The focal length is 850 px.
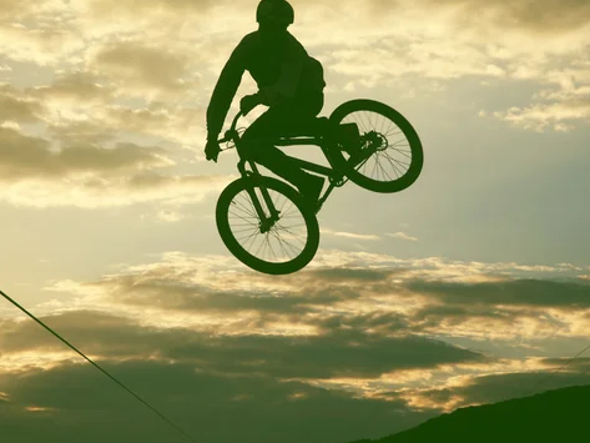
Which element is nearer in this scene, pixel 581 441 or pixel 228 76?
pixel 228 76

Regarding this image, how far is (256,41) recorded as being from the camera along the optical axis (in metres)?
12.0

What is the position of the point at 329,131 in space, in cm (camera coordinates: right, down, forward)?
(52, -134, 1264)

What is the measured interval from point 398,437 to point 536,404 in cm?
550

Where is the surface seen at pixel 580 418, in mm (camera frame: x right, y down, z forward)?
(9602, 6622, 28376)

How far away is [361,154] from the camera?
41.8 ft

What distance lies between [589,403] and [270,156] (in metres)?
20.8

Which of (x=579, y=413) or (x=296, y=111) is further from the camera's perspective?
(x=579, y=413)

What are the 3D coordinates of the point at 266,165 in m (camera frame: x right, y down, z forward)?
(-0.43, -0.84, 12.65)

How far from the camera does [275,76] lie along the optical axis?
12.2 m

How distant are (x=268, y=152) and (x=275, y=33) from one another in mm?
1742

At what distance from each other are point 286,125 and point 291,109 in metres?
0.25

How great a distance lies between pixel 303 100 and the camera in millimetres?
12321

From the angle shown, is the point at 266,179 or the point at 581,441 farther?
the point at 581,441

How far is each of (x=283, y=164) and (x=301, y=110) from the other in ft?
2.76

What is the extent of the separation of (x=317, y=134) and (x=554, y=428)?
767 inches

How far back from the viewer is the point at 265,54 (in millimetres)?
12093

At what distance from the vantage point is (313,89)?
12358 millimetres

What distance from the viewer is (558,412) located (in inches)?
1145

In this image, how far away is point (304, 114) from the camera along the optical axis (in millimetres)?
12445

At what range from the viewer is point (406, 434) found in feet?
105
